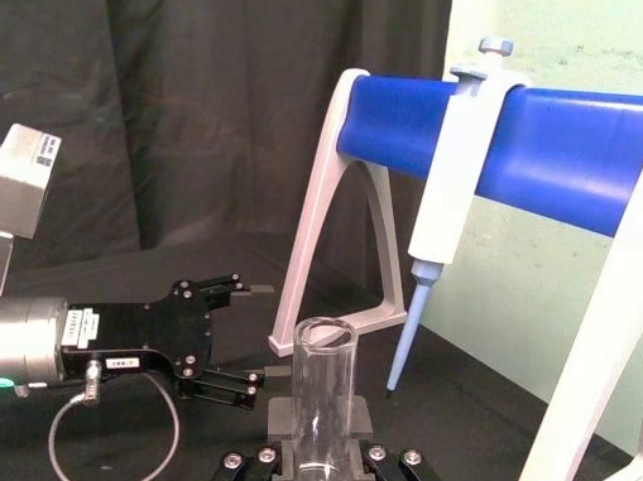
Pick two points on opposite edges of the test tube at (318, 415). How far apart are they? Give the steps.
Physical span: about 1.6 cm
Opposite edges: (294, 415), (351, 416)
Apparent span = sqrt((351 - 294)^2 + (416 - 415)^2) = 57 px
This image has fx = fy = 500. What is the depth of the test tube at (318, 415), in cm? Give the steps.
Depth = focal length * physical span / apparent span = 500 * 1.6 / 57 = 14.0 cm
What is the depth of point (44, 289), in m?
0.65
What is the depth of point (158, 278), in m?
0.68
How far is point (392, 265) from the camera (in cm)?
54.2
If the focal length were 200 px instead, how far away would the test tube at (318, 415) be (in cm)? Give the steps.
Depth = focal length * physical span / apparent span = 200 * 1.6 / 57 = 5.6 cm
